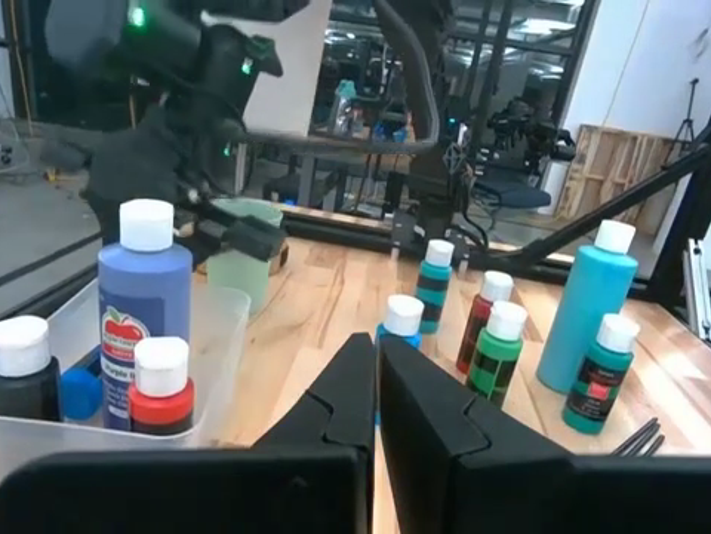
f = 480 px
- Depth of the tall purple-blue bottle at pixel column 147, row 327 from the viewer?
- 25.8 cm or so.
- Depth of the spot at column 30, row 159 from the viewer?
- 386.1 cm or so.
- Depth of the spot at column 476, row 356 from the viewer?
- 38.7 cm or so.
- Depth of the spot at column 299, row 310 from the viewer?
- 53.6 cm or so.
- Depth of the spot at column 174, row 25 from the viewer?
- 28.5 cm or so.
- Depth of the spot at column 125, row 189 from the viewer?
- 31.9 cm or so.
